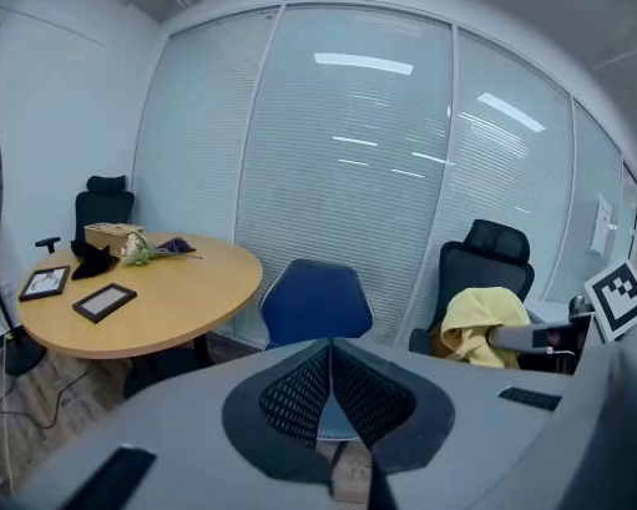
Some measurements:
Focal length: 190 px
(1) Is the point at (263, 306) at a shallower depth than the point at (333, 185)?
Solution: yes
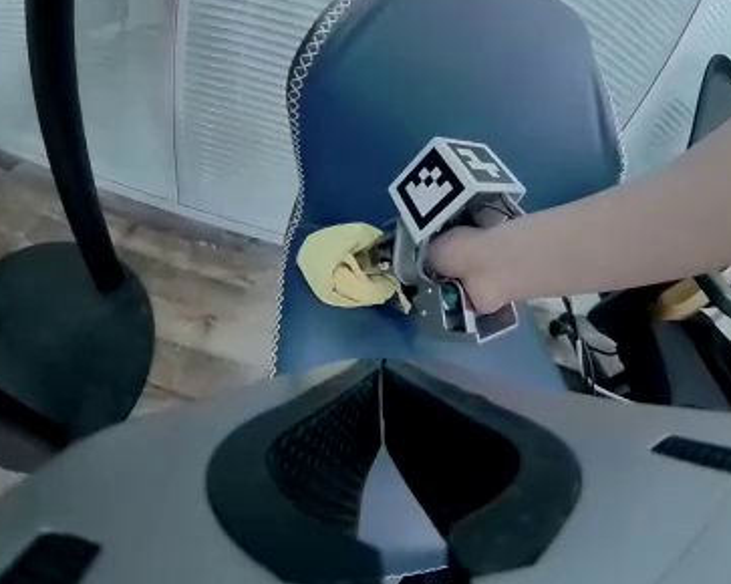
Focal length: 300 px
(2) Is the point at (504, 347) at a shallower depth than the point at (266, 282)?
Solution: yes
